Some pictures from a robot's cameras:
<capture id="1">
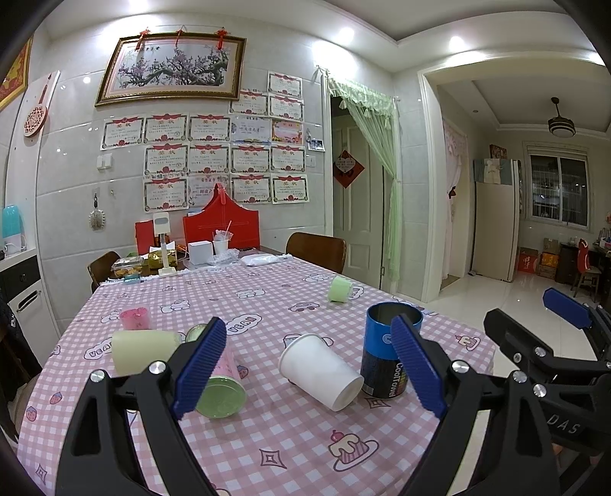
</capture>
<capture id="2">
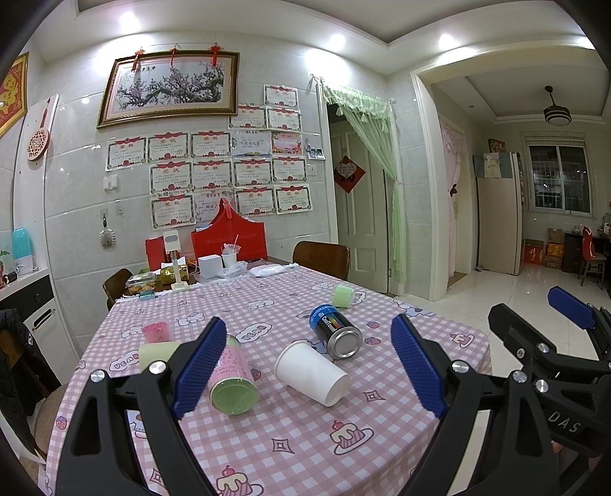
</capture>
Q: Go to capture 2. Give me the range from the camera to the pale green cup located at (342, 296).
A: I'd estimate 56.9 centimetres.
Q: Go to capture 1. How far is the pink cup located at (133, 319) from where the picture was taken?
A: 30.7 centimetres.
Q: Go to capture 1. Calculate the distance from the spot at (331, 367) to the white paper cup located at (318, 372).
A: Straight line: 1.5 centimetres.
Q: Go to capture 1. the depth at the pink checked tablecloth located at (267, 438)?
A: 19.0 centimetres from the camera.
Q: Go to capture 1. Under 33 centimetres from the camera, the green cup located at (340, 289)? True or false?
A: False
